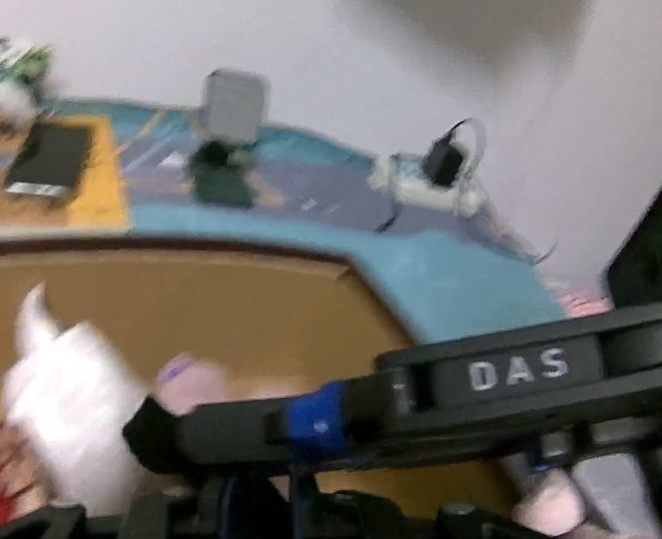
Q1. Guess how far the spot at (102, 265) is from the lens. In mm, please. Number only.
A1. 245

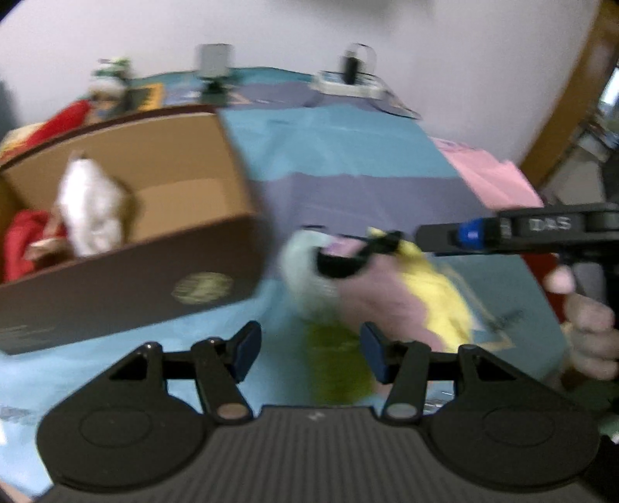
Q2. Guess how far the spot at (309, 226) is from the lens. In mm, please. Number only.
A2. 322

